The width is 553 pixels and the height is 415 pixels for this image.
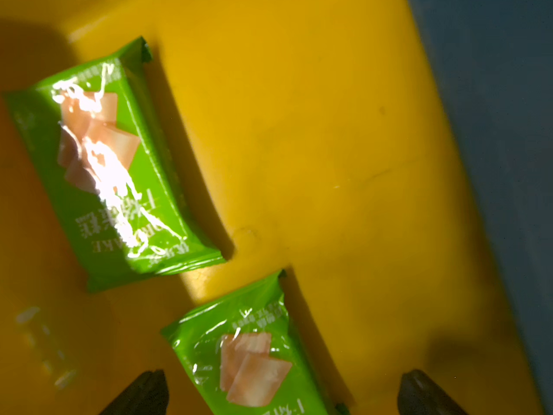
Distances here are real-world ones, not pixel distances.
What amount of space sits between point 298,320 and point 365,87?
91 millimetres

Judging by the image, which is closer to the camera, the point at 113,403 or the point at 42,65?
the point at 113,403

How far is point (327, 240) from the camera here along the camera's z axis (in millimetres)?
119

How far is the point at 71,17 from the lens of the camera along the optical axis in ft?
0.378

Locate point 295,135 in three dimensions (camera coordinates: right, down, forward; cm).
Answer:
(0.8, -2.6, 11.5)

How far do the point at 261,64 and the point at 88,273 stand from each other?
10.5cm

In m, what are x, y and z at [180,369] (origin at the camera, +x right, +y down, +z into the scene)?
(-0.042, 0.067, 0.127)

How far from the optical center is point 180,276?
12.3cm

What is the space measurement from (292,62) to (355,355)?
114 mm

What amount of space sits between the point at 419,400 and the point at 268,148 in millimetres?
93

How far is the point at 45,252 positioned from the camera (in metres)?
0.115

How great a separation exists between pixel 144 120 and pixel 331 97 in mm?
70

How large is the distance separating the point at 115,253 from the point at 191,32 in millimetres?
85

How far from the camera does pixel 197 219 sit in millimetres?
120

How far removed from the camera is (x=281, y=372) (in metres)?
0.113

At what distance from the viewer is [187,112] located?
0.385 feet

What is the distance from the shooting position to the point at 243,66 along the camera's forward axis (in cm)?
11.3

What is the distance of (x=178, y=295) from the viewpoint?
0.124 meters

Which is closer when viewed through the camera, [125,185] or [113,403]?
[113,403]

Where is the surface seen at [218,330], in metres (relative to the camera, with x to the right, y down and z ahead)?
(-0.023, 0.046, 0.115)
